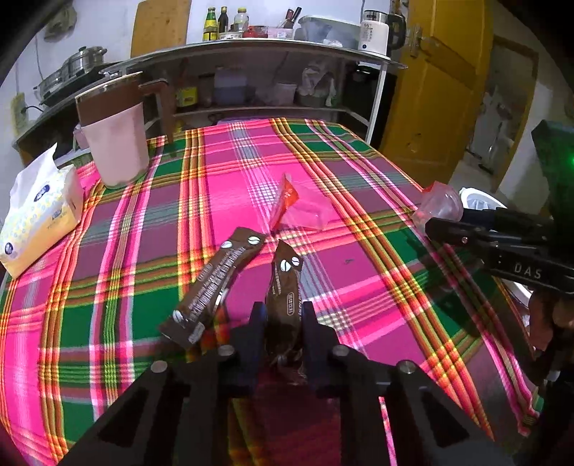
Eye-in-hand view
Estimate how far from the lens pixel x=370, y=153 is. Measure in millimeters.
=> The camera is 297 mm from pixel x=370, y=153.
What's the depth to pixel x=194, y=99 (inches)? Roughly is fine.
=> It's 32 in away.
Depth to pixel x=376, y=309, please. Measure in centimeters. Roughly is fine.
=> The depth is 13 cm.
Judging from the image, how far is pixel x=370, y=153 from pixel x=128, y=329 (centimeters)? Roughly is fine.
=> Approximately 36 cm.
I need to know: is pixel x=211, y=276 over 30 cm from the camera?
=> No.
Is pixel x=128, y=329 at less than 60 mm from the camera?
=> No.
